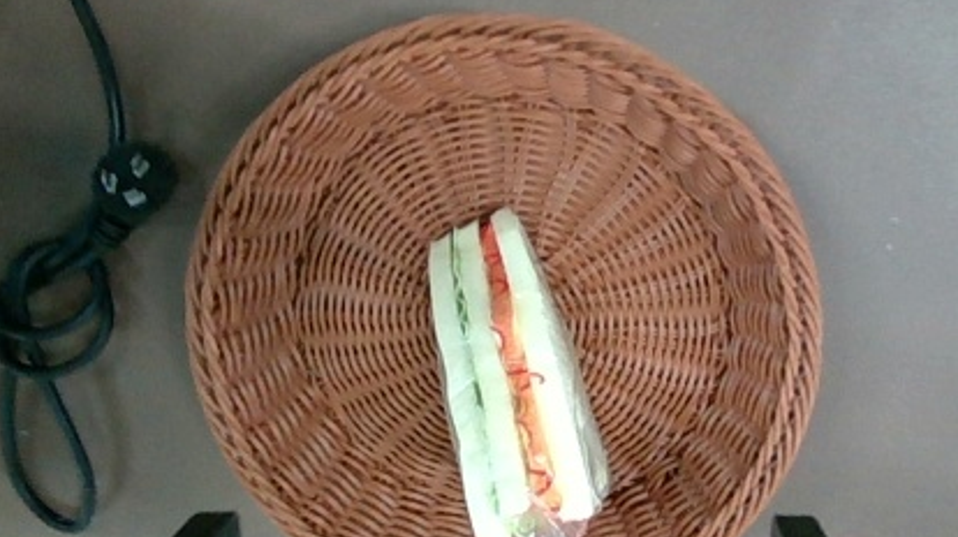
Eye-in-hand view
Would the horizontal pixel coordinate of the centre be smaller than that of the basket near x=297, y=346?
no

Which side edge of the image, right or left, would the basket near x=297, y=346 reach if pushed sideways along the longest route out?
right

